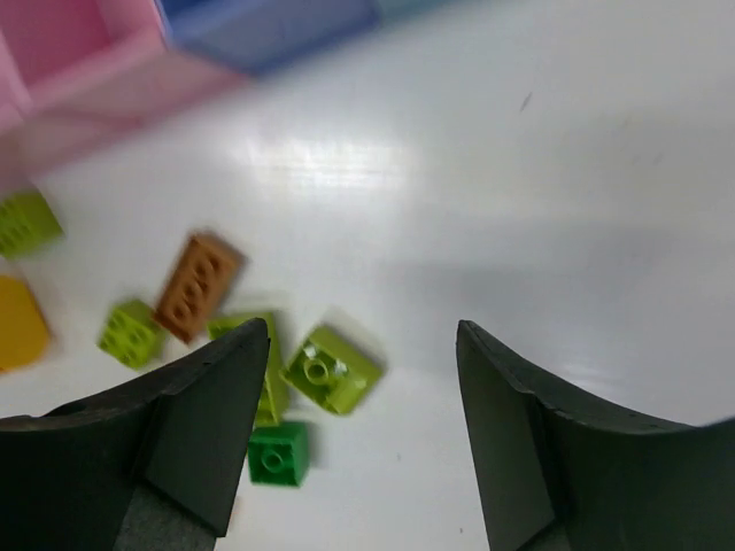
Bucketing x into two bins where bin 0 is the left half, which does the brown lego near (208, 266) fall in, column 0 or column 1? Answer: column 0
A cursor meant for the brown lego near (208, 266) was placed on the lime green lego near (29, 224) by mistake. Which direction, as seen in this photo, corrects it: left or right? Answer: right
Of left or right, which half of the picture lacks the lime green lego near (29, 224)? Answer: right
